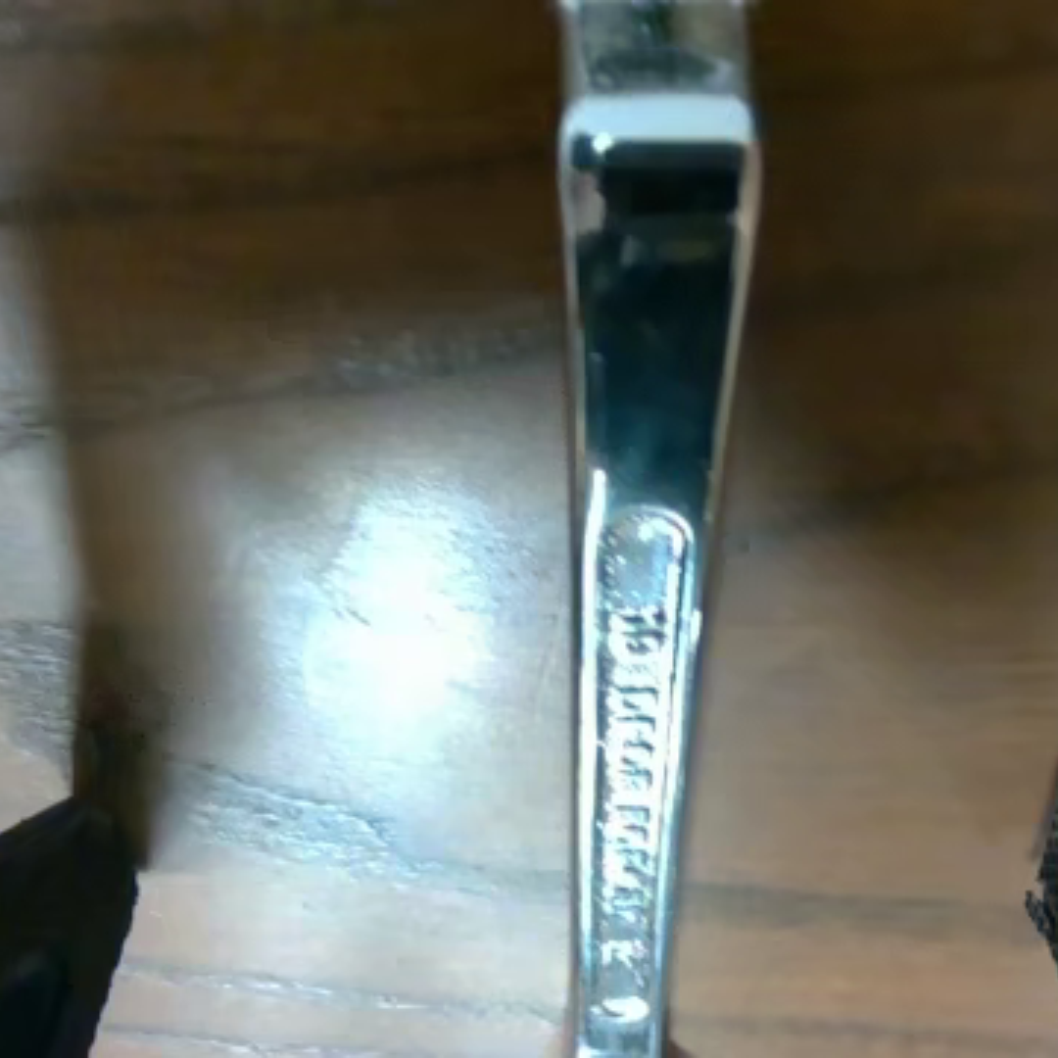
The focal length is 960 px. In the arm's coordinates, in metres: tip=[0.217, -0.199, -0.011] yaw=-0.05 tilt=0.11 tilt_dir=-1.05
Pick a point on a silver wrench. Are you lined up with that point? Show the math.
Silver wrench: at (659, 160)
Where the gripper would land: (574, 875)
Gap right in the picture ≈ 0.005 m
Gap up in the picture ≈ 0.068 m
Picture right, in the arm's axes = (cos(yaw), sin(yaw)) = (cos(-0.05), sin(-0.05)) = (0.999, -0.050)
Picture up, in the arm's axes = (-sin(yaw), cos(yaw)) = (0.050, 0.999)
Move = gap right × picture right + gap up × picture up = 0.005 × (0.999, -0.050) + 0.068 × (0.050, 0.999) = (0.008, 0.068) m
Target = tip + move = (0.217, -0.199) + (0.008, 0.068) = (0.225, -0.131) m
Length of the move = √(0.008² + 0.068²) = 0.068 m
Lined up (within 0.02 m)? 0.068 ≥ 0.02, so no
